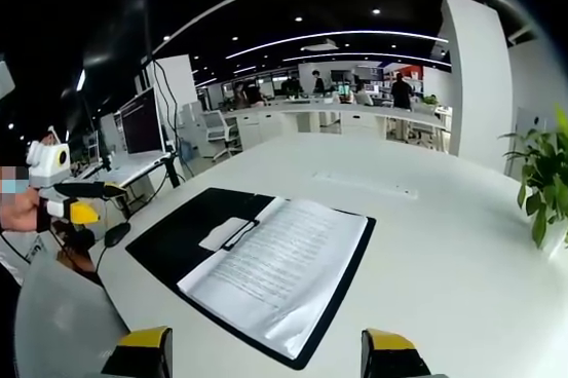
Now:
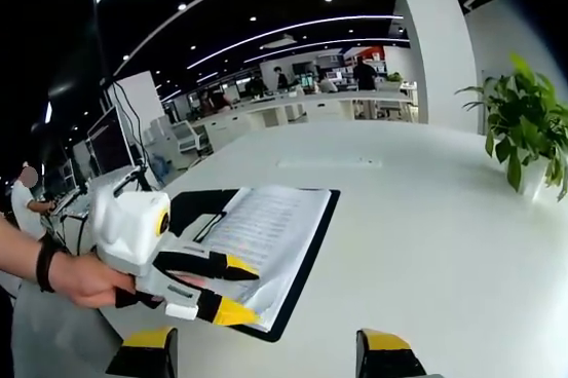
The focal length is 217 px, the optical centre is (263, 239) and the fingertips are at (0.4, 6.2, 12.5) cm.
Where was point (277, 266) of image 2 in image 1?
[310, 291]
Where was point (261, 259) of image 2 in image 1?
[293, 280]
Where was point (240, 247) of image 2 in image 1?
[273, 264]
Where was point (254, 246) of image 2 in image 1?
[287, 265]
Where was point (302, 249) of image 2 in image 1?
[336, 276]
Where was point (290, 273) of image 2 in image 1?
[322, 301]
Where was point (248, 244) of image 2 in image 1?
[281, 262]
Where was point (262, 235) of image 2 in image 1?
[296, 255]
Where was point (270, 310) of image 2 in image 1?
[300, 337]
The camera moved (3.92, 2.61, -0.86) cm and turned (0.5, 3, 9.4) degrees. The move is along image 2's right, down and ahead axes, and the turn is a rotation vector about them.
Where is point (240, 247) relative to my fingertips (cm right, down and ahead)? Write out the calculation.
In image 1: (273, 264)
Lens distortion: small
Corrected for the turn = (273, 264) rotated by (-0.5, -3, -9.4) degrees = (266, 265)
Parallax in x = 266 - 240 = 26 px
Pixels from centre = 266 - 263 = 3 px
Depth = (focal length · move right - pixels from centre · move ahead) / parallax = (217 · 3.92 - 3 · (-0.86)) / 26 = (850.64 - (-2.58)) / 26 = 853.22 / 26 = 32.8 cm
Right of the camera = (x - centre x) · depth / focal length = (240 - 263) · 32.8 / 217 = -3.5 cm
Down from the camera = (y - centre y) · depth / focal length = (247 - 239) · 32.8 / 217 = 1.2 cm
Offset = (right, down, depth) - fingertips = (-3.5, 1.2, 32.8) - (0.4, 6.2, 12.5) = (-3.9, -5.0, 20.3) cm
Between the fingers? no
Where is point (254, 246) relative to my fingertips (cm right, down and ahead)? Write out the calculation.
In image 1: (287, 265)
Lens distortion: small
Corrected for the turn = (287, 265) rotated by (-0.5, -3, -9.4) degrees = (280, 263)
Parallax in x = 280 - 254 = 26 px
Pixels from centre = 280 - 263 = 17 px
Depth = (focal length · move right - pixels from centre · move ahead) / parallax = (217 · 3.92 - 17 · (-0.86)) / 26 = (850.64 - (-14.62)) / 26 = 865.26 / 26 = 33.3 cm
Right of the camera = (x - centre x) · depth / focal length = (254 - 263) · 33.3 / 217 = -1.4 cm
Down from the camera = (y - centre y) · depth / focal length = (246 - 239) · 33.3 / 217 = 1.1 cm
Offset = (right, down, depth) - fingertips = (-1.4, 1.1, 33.3) - (0.4, 6.2, 12.5) = (-1.8, -5.1, 20.8) cm
Between the fingers? no
